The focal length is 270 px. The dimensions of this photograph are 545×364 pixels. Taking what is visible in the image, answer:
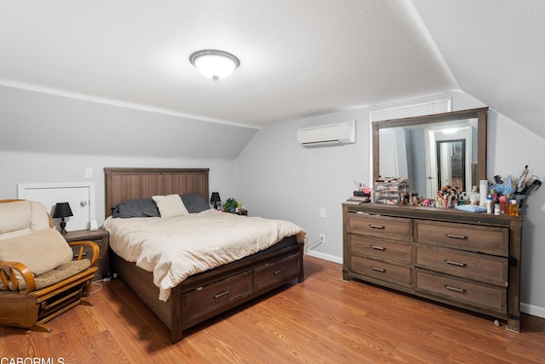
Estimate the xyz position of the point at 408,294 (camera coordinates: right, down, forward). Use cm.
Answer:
(144, 119, 289)

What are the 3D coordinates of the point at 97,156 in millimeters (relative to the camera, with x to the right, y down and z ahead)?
(-2422, -361, 3613)

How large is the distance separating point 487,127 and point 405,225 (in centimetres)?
125

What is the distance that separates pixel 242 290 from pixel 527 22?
2602 millimetres

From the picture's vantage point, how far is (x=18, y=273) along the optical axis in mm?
2153

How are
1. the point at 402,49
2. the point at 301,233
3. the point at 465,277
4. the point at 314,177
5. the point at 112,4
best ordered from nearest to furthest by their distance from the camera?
the point at 112,4 < the point at 402,49 < the point at 465,277 < the point at 301,233 < the point at 314,177

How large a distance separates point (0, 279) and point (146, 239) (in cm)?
112

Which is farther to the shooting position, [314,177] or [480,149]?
[314,177]

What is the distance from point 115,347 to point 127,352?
12 centimetres

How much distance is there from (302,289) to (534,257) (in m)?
2.19

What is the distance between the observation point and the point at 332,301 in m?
2.77

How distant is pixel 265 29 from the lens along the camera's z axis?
156 centimetres

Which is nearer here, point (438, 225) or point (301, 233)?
point (438, 225)

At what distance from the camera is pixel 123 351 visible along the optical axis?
197 centimetres

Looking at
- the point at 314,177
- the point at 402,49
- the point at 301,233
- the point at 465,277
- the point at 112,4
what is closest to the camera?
the point at 112,4

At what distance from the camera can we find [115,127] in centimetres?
333

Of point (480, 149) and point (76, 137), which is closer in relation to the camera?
point (480, 149)

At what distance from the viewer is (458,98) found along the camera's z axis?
2812 mm

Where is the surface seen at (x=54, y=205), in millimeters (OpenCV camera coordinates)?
(-2721, 293, 3254)

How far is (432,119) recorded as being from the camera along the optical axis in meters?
3.00

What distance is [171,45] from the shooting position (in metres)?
1.73

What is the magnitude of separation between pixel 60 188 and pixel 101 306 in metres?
1.67

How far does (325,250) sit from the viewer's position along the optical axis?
4.00 meters
